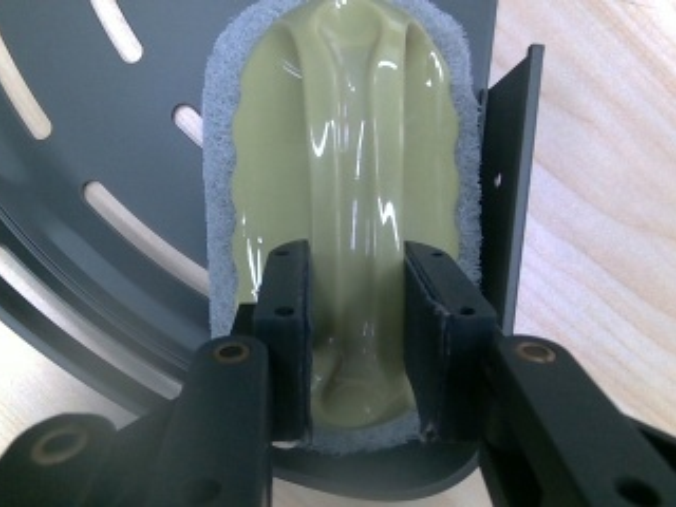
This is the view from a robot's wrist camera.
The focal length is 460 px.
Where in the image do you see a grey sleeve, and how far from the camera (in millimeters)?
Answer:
no grey sleeve visible
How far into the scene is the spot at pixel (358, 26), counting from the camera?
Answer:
101 mm
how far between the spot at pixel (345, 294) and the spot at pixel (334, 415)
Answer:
25 mm
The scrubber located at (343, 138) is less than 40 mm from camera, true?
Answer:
no
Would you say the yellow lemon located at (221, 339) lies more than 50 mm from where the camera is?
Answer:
no yellow lemon in view
